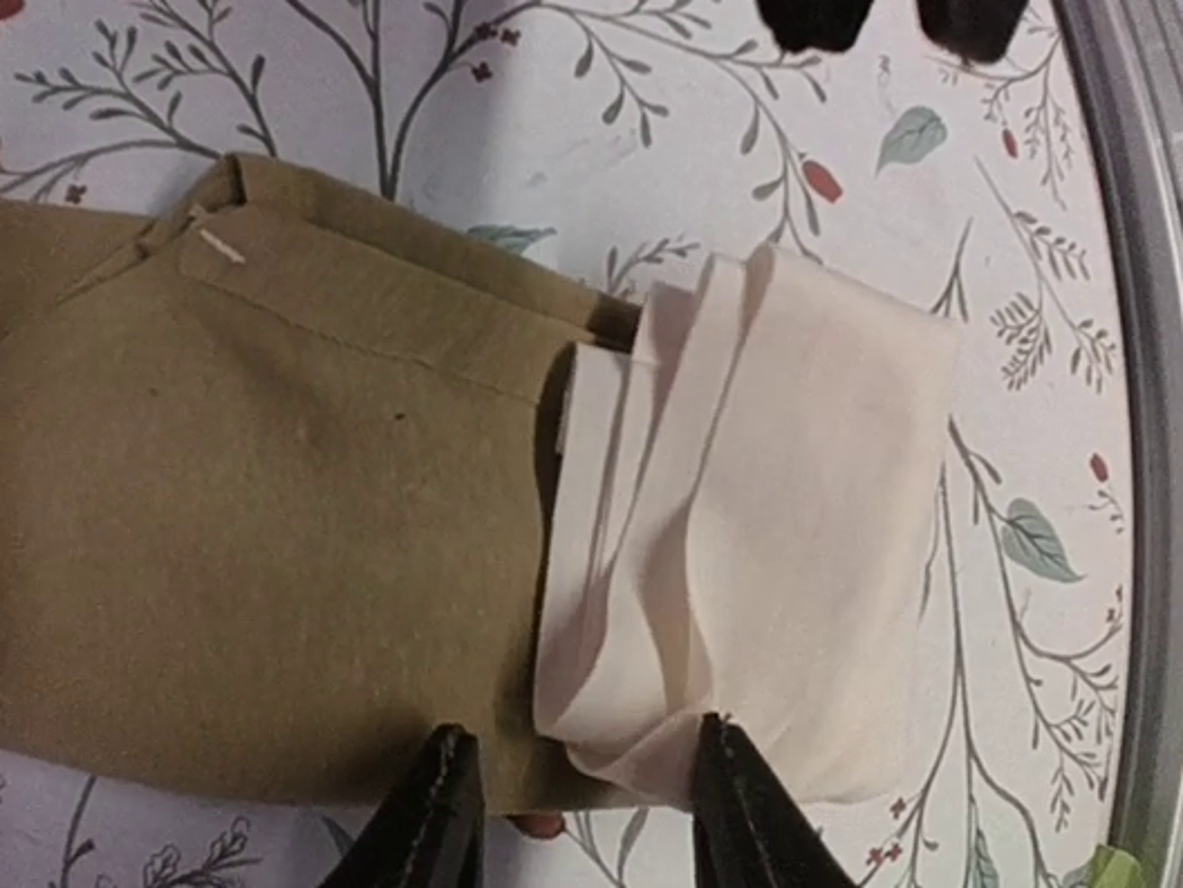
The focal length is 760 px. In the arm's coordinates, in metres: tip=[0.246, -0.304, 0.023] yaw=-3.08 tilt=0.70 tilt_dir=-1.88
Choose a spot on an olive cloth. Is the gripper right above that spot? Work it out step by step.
Olive cloth: at (218, 454)
Going straight down, the gripper lands at: (590, 756)
Offset right in the image: about -0.051 m
Offset up in the image: about 0.040 m
Image right, in the arm's axes = (cos(yaw), sin(yaw)) = (cos(-3.08), sin(-3.08)) = (-0.998, -0.062)
Image up, in the arm's axes = (-sin(yaw), cos(yaw)) = (0.062, -0.998)
Move = offset right * image right + offset up * image up = -0.051 * (-0.998, -0.062) + 0.040 * (0.062, -0.998) = (0.053, -0.037) m
Target = tip + move = (0.246, -0.304) + (0.053, -0.037) = (0.299, -0.341) m
Distance to move = sqrt(0.053^2 + (-0.037)^2) = 0.065 m
Lined up (within 0.02 m)? 0.065 >= 0.02, so no
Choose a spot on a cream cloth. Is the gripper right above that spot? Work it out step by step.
Cream cloth: at (751, 476)
Going straight down, the gripper lands at: (590, 756)
Offset right in the image: about 0.022 m
Offset up in the image: about 0.039 m
Image right, in the arm's axes = (cos(yaw), sin(yaw)) = (cos(-3.08), sin(-3.08)) = (-0.998, -0.062)
Image up, in the arm's axes = (-sin(yaw), cos(yaw)) = (0.062, -0.998)
Move = offset right * image right + offset up * image up = 0.022 * (-0.998, -0.062) + 0.039 * (0.062, -0.998) = (-0.020, -0.040) m
Target = tip + move = (0.246, -0.304) + (-0.020, -0.040) = (0.226, -0.344) m
Distance to move = sqrt((-0.020)^2 + (-0.040)^2) = 0.045 m
Lined up (within 0.02 m)? 0.045 >= 0.02, so no
